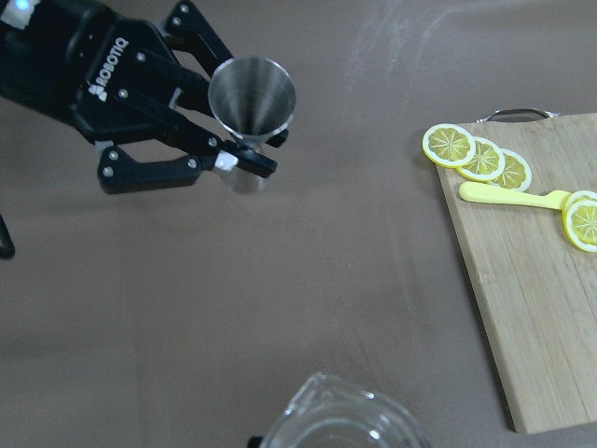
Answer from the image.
Is the spot at column 190, row 160 more than 10 cm from where the picture was taken? Answer yes or no.

yes

From this vantage point, how far off is the spot at column 251, row 121? Measure in centimeters. Number only.

29

I'm wondering how far the spot at column 251, row 121 is from the spot at column 413, row 279. Measure in centimeters. Number only.

25

What's the distance to the spot at column 528, row 319 from the camera position? Measure in centimeters. Number only.

42

